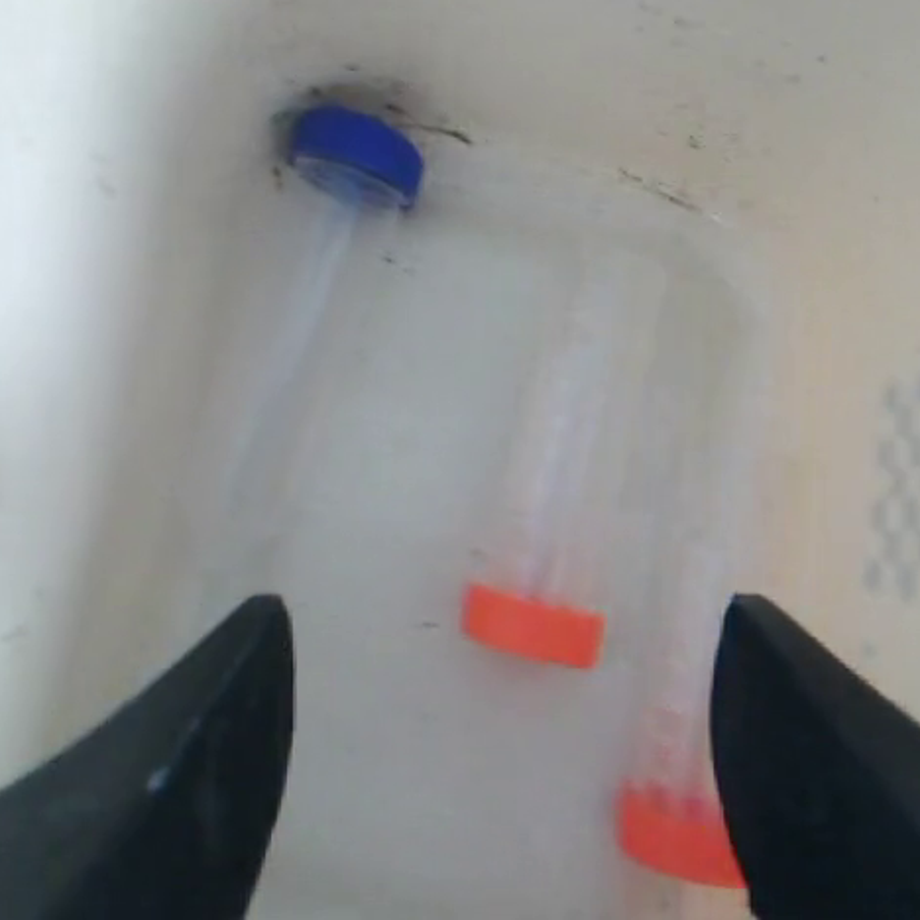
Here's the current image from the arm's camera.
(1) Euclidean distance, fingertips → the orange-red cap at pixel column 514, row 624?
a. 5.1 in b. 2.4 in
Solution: a
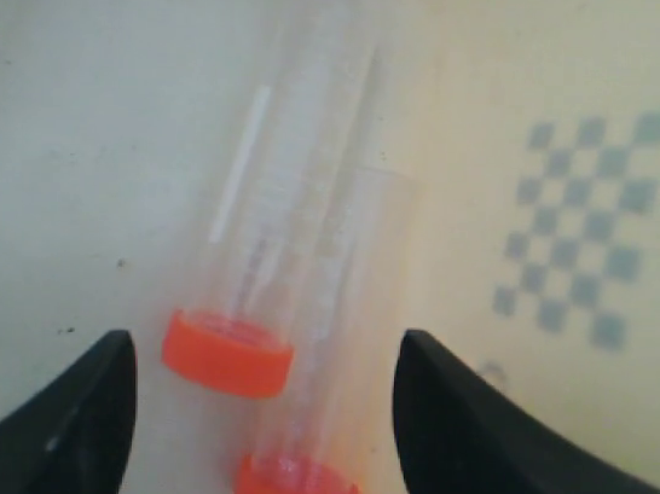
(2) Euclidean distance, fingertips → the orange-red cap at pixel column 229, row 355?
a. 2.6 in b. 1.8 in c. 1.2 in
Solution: b
